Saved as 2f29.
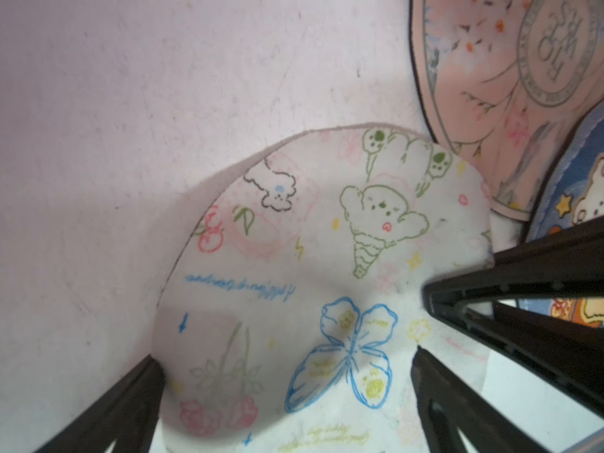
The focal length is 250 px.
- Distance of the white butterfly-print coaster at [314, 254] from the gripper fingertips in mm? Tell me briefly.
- Estimated at 41mm.
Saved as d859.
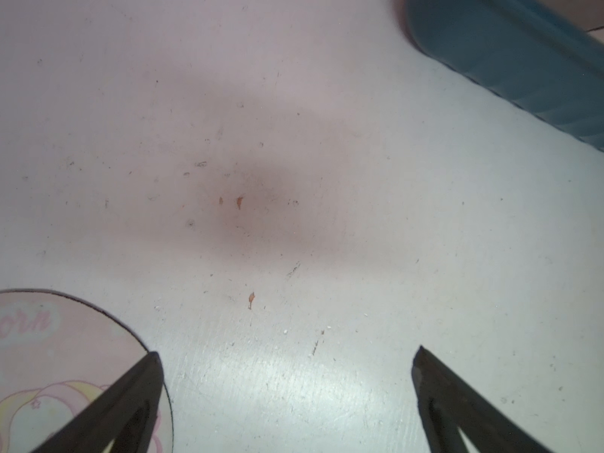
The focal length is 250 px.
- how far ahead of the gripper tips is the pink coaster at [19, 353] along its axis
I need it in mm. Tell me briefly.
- Roughly 41mm ahead of the tips.
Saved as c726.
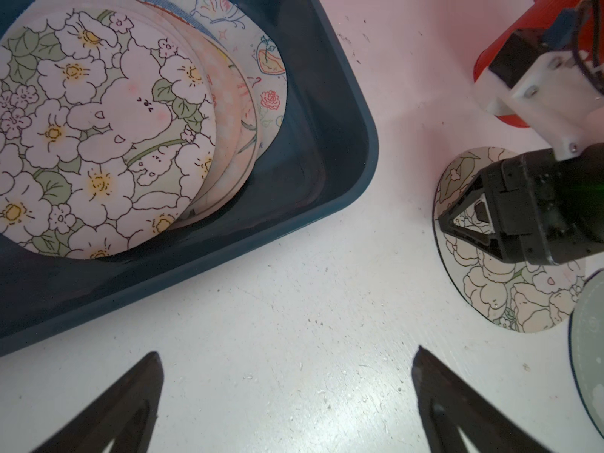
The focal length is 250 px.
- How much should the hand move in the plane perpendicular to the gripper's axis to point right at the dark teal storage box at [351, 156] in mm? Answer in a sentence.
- Adjust 51mm to the right and 43mm up.
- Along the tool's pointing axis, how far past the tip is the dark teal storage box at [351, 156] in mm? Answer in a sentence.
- That'd be 132mm.
